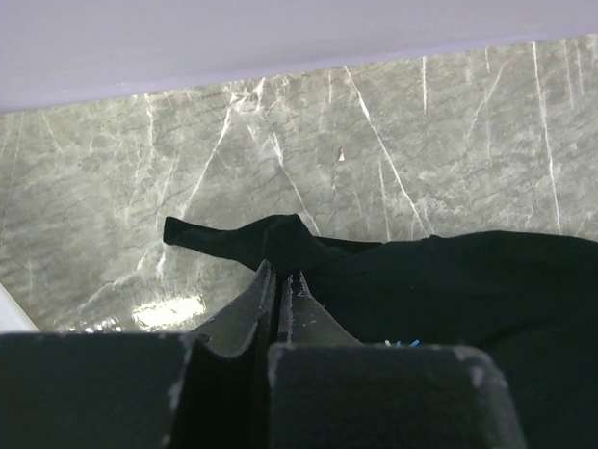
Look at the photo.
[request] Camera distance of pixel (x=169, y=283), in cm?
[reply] 30.6
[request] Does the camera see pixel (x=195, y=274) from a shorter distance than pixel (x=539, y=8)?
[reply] Yes
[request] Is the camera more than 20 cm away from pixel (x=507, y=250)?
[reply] Yes
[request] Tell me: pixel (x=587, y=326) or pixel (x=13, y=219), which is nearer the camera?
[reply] pixel (x=13, y=219)
